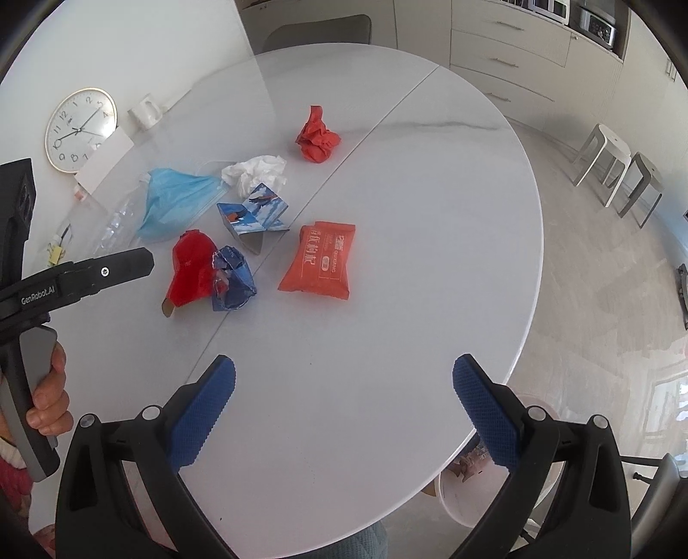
Is there a white oval table in view? yep
